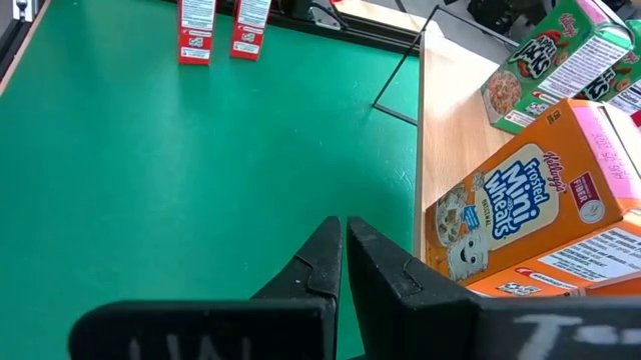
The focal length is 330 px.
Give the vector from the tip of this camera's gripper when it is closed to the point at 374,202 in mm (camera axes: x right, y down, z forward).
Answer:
(64, 14, 323)

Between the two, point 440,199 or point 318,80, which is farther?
point 318,80

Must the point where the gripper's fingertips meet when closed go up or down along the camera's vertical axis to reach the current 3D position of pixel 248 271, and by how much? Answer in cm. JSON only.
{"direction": "down", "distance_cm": 7.6}

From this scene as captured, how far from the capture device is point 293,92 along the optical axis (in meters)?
0.497

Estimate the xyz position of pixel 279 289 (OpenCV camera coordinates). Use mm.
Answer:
(-7, 21, 61)

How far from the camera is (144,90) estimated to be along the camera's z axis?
40.7 centimetres

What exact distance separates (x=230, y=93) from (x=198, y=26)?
91 millimetres

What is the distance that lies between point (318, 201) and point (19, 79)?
0.364m

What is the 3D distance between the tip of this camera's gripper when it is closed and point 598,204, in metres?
0.102

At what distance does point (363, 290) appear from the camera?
0.081 m

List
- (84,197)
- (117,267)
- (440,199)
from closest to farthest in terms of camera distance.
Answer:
(440,199)
(117,267)
(84,197)

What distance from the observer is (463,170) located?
11.59 inches

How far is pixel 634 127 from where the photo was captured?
15.2 cm

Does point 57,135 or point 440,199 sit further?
point 57,135

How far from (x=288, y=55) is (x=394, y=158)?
0.809ft

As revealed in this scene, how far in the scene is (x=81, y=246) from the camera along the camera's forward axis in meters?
0.289

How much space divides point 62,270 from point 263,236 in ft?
0.586

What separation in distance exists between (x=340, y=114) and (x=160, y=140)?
0.259 metres

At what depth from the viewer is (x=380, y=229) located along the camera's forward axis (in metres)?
0.411

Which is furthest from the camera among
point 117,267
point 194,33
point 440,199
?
point 194,33

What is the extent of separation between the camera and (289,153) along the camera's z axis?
0.430 m

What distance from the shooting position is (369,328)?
7.8 cm

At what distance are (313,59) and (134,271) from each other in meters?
0.426

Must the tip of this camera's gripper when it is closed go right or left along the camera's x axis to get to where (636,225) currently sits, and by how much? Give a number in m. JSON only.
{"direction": "right", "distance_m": 0.106}

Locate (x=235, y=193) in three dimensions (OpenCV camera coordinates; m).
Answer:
(-0.093, 0.018, 0.371)

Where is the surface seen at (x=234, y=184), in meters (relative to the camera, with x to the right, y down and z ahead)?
(-0.096, 0.008, 0.377)

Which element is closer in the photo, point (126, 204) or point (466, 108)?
point (126, 204)
